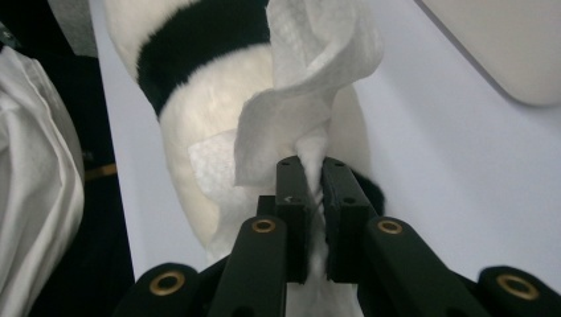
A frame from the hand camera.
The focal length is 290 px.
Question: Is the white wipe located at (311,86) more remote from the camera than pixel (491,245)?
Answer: no

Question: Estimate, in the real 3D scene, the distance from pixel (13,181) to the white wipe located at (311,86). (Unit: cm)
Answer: 31.4

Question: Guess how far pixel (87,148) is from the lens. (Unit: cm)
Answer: 35.2

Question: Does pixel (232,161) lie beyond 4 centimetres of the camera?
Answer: yes

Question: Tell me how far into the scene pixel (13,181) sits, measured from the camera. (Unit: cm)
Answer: 26.8

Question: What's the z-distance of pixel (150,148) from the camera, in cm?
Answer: 24.4

